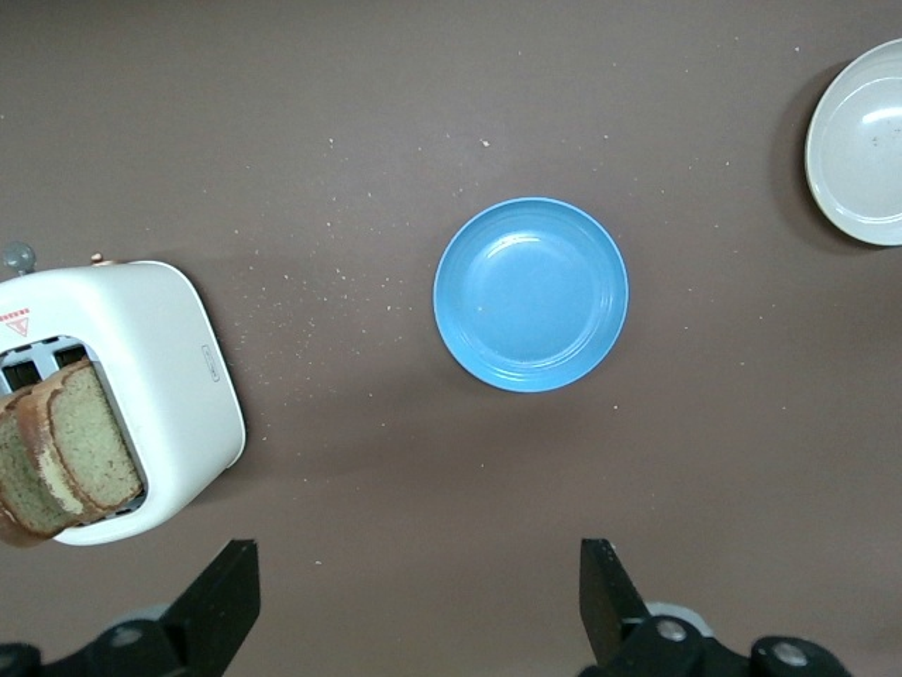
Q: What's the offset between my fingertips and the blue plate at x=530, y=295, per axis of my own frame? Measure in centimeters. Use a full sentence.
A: In the tool frame, the blue plate at x=530, y=295 is offset from the fingertips by 8.7 cm right, 7.7 cm up and 41.3 cm forward.
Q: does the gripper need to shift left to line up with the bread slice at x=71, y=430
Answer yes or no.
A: Yes
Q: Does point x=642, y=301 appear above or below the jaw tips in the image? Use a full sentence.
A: Point x=642, y=301 appears above the jaw tips in the image.
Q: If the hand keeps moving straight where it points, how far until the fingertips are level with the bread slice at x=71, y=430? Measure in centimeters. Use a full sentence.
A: The approach depth from the fingertips to the bread slice at x=71, y=430 is about 21.1 cm.
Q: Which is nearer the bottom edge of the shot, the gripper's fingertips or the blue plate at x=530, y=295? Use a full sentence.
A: The gripper's fingertips are closer to the bottom edge than the blue plate at x=530, y=295.
